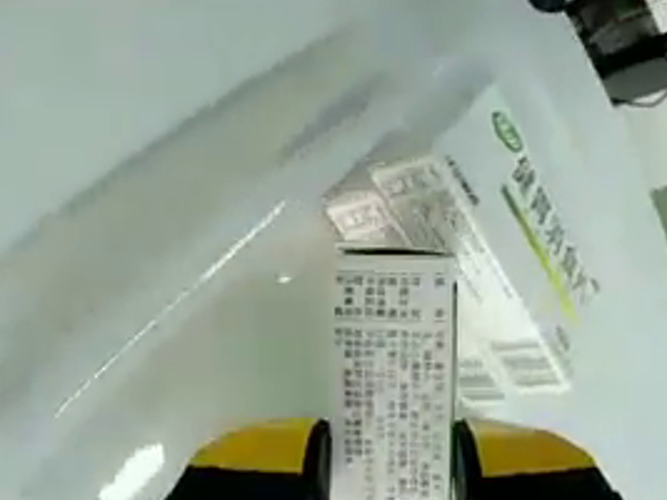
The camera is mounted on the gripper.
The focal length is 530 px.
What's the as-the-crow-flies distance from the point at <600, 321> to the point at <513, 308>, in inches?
9.0 inches
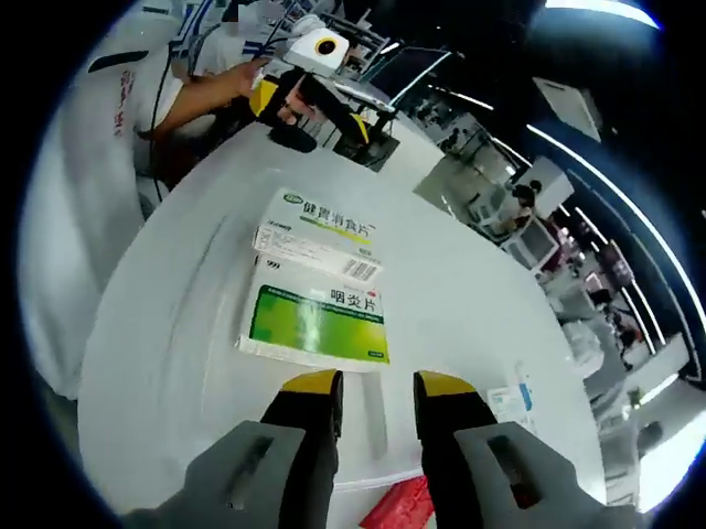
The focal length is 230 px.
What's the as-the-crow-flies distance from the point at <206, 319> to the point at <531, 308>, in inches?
30.4 inches
